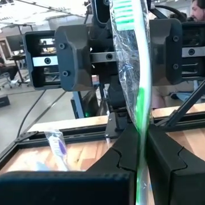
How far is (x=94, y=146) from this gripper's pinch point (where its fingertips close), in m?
0.481

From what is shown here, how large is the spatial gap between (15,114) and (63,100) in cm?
93.1

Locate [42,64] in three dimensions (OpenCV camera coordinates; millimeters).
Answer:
(-57, -37, 187)

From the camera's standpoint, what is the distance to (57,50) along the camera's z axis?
6.72 inches

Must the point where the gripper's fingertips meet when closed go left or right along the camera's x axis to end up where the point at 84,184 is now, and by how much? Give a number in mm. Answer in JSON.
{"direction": "left", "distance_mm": 26}

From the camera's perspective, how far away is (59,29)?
16.9 cm

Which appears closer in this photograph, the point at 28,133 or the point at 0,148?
the point at 28,133

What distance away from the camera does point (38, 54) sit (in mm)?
192

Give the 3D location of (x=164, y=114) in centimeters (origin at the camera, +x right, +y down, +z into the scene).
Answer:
(22.1, 4.4, 63.7)

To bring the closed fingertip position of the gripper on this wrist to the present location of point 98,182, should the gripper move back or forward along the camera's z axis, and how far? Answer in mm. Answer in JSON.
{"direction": "back", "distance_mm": 73}

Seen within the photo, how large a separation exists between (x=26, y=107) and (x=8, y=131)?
0.996 metres

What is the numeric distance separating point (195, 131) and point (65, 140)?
1.345 ft

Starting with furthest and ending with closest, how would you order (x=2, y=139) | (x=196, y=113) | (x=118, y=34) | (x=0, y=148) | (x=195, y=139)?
(x=2, y=139)
(x=0, y=148)
(x=196, y=113)
(x=195, y=139)
(x=118, y=34)

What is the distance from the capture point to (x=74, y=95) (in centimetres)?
176.2

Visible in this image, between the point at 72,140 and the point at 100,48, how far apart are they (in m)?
0.474

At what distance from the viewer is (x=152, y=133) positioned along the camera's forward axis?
3.49 inches

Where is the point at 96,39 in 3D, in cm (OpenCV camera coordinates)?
(-0.5, -6.3, 18.8)

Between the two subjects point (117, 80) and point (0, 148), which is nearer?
point (117, 80)

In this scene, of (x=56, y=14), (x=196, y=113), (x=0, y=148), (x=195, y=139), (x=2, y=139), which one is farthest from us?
(x=56, y=14)

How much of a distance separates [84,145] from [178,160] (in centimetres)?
54.9

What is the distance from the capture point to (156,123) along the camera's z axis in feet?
1.889

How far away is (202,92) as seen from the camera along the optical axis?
19.69 inches

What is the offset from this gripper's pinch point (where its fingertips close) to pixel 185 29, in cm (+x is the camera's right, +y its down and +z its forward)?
(6.0, -9.2, 6.7)

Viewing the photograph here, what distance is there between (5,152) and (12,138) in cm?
246.9

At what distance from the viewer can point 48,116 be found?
3.363 m

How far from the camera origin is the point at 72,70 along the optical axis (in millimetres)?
172

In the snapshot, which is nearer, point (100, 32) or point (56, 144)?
point (100, 32)
